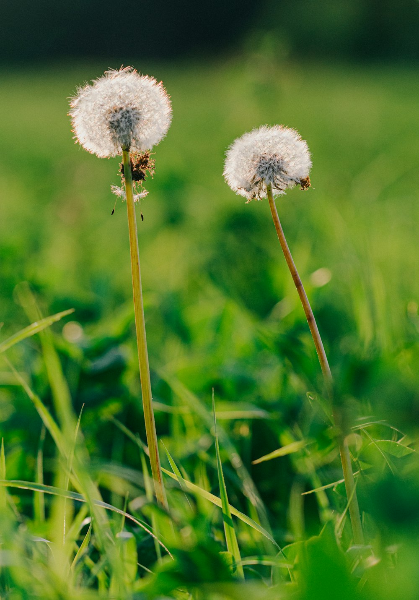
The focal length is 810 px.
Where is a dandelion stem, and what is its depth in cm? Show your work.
Position in the image: (326, 375)
Edges: (269, 183), (362, 543)
Apparent size = √((362 - 269)² + (543 - 183)²) = 372 px
True size ≈ 16.0 cm
Depth = focal length · true size / apparent size = 810 · 16.0 / 372 = 34.8 cm
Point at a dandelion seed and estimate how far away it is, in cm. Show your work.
Position in the image: (120, 113)
Edges: (72, 124), (169, 103)
Apparent size = √((169 - 72)² + (124 - 103)²) = 99 px
True size ≈ 4.5 cm
Depth = focal length · true size / apparent size = 810 · 4.5 / 99 = 36.8 cm
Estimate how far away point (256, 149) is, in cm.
37.2
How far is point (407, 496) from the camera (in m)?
0.28
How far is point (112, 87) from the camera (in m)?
0.37
